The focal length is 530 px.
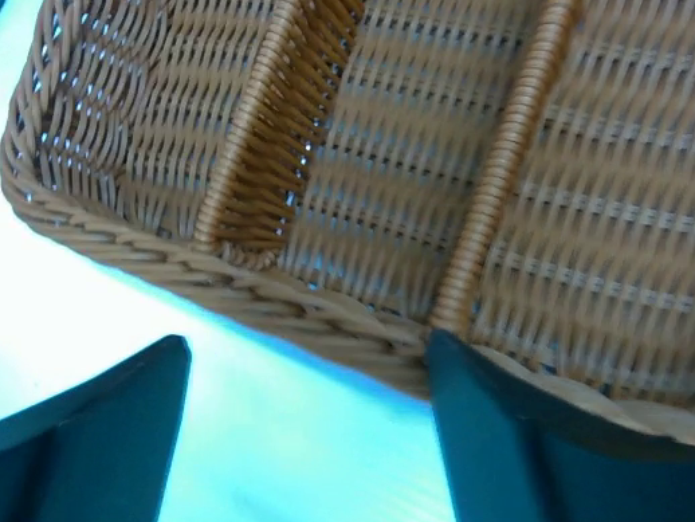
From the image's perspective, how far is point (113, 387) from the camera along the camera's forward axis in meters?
0.099

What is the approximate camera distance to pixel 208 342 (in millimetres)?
239

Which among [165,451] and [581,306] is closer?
[165,451]

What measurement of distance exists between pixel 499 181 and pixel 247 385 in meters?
0.141

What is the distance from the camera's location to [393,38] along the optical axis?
0.744ft

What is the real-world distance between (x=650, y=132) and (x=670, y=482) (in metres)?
0.185

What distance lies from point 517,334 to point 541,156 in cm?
6.9

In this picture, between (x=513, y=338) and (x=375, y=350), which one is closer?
(x=375, y=350)

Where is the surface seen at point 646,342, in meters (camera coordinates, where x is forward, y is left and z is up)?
(0.188, -0.105, -0.029)

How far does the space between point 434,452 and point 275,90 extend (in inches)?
5.95

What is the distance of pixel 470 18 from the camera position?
22.0cm

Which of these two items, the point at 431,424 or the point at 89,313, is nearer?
the point at 431,424

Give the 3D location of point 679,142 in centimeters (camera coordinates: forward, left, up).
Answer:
(19.4, -11.9, 4.2)

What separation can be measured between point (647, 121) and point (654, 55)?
25 millimetres

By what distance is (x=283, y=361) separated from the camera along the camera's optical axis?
0.229m

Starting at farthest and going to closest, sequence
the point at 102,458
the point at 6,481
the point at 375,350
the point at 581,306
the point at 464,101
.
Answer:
the point at 464,101, the point at 581,306, the point at 375,350, the point at 102,458, the point at 6,481

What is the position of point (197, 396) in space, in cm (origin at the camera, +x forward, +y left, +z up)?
(23.7, 6.9, -6.2)

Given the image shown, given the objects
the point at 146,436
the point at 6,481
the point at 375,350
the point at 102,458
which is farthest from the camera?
the point at 375,350

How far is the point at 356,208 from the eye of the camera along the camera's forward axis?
22.2cm

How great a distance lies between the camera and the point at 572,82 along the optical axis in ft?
0.675

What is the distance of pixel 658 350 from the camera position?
0.187 metres

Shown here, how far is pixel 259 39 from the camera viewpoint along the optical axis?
0.795ft

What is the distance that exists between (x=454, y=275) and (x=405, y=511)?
0.111 metres
